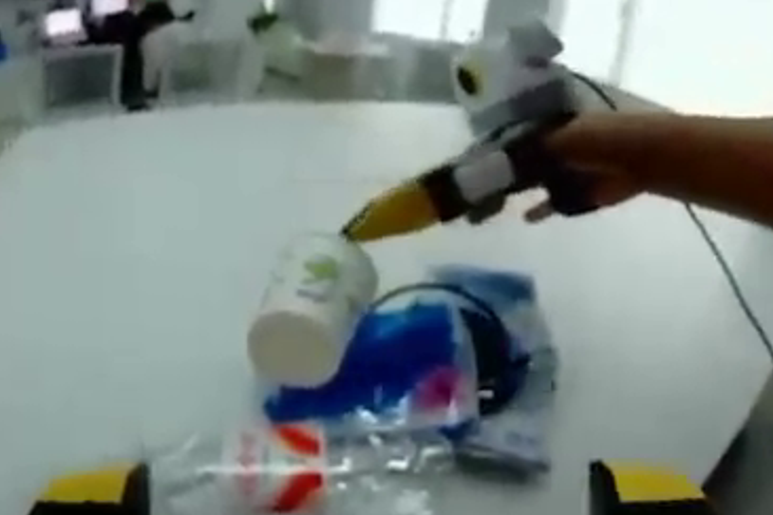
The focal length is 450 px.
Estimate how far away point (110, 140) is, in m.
0.749
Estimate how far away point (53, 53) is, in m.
1.584
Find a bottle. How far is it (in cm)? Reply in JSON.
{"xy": [271, 488], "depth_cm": 17.8}
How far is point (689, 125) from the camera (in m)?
0.230
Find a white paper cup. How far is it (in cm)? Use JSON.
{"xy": [322, 288], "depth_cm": 24.5}
